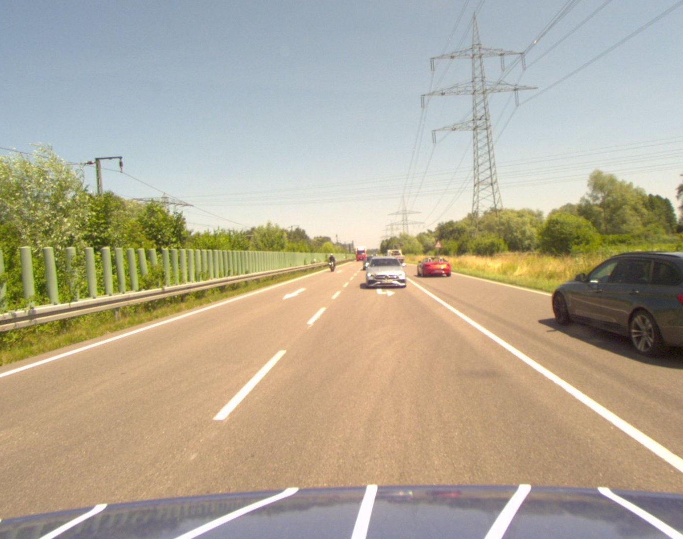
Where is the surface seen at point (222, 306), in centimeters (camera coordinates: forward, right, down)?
(1597, -400, 128)

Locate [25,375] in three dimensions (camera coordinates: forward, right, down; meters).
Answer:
(7.33, -4.78, 1.62)

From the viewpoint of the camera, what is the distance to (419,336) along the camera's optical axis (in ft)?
29.2

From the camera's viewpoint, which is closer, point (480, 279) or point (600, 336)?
point (600, 336)

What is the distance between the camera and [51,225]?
46.0 ft

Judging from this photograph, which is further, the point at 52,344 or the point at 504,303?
the point at 504,303

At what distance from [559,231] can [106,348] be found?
37.2 meters

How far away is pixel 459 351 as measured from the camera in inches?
293

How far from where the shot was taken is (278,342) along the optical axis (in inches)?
356

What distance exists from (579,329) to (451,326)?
259cm

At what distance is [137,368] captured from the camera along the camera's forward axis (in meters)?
7.40

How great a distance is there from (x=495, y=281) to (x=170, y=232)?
15.8m

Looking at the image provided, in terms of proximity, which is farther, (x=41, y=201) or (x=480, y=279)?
(x=480, y=279)

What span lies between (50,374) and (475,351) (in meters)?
6.67

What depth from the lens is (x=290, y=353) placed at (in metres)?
7.90

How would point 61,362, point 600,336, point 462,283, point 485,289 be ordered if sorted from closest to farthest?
point 600,336, point 61,362, point 485,289, point 462,283

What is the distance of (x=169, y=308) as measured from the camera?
15.6m

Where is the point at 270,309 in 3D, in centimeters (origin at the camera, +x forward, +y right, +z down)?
(1474, -218, 126)

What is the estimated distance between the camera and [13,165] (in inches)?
514

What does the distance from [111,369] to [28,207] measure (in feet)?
27.3

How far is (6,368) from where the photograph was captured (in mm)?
7786

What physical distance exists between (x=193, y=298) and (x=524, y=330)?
41.9 feet

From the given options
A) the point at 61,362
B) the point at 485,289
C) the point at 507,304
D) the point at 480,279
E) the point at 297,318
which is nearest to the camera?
the point at 61,362
